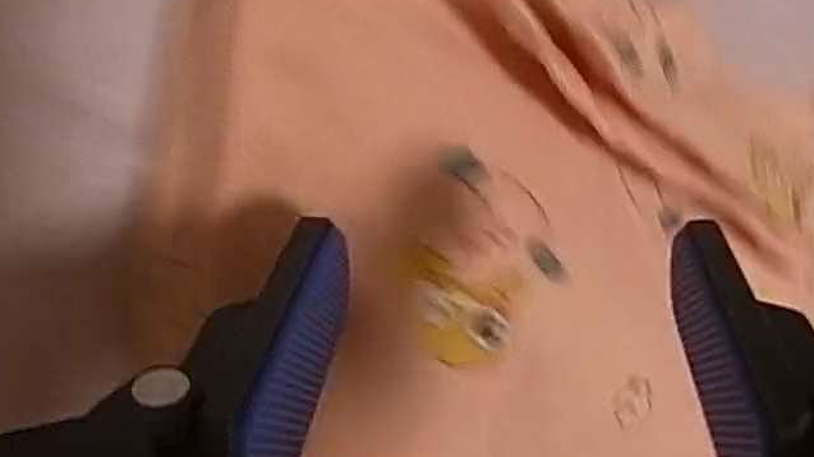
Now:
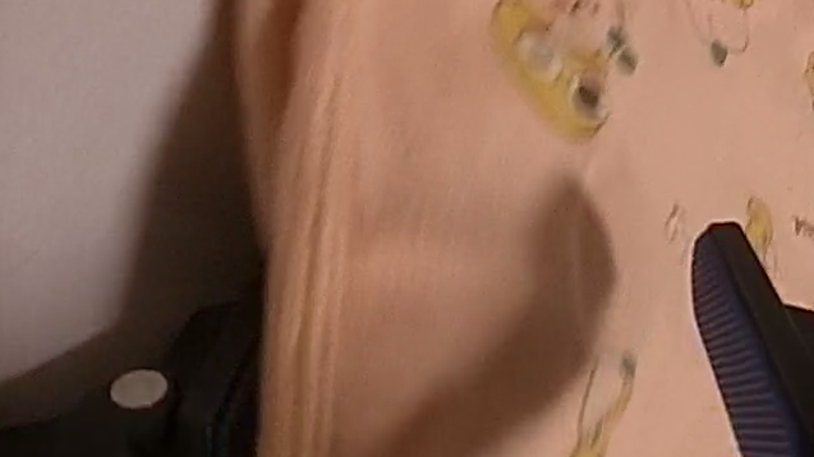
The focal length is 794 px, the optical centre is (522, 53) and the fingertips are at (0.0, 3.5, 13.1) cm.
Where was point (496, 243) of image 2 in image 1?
out of view
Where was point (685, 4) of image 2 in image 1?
[624, 185]
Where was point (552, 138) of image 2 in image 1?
[456, 373]
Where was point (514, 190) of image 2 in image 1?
[405, 433]
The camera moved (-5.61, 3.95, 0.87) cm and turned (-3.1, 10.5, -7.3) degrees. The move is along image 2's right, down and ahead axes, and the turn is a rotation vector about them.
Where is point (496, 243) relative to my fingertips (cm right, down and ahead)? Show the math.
Match in image 1: out of view, so can't triangulate
Estimated depth ≈ 13.2 cm
Right of the camera = (x − centre x) × depth ÷ focal length = (496 − 522) × 13.2 ÷ 794 = -0.4 cm
Down from the camera = (y − centre y) × depth ÷ focal length = (243 − 53) × 13.2 ÷ 794 = 3.2 cm
From the fingertips = (right, down, depth) − fingertips = (-0.4, 3.2, 13.2) − (0.0, 3.5, 13.1) = (-0.4, -0.3, 0.1) cm
Between the fingers? yes
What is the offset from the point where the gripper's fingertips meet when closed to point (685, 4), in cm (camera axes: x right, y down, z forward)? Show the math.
Match in image 1: (624, 185)
Lens distortion: small
With the camera's turn undone = (624, 185) rotated by (3.1, -10.5, 7.3) degrees = (463, 143)
Shift in x = 463 − 685 = -222 px
Pixels from centre = 463 − 522 = -59 px
Depth = (focal length × move right − pixels from centre × move ahead) ÷ shift = (794 × (-5.61) − (-59) × 0.87) ÷ (-222) = (-4454.34 − (-51.33)) ÷ (-222) = -4403.01 ÷ (-222) = 19.8 cm
Right of the camera = (x − centre x) × depth ÷ focal length = (685 − 522) × 19.8 ÷ 794 = 4.1 cm
Down from the camera = (y − centre y) × depth ÷ focal length = (4 − 53) × 19.8 ÷ 794 = -1.2 cm
From the fingertips = (right, down, depth) − fingertips = (4.1, -1.2, 19.8) − (0.0, 3.5, 13.1) = (4.1, -4.7, 6.7) cm
Between the fingers? no
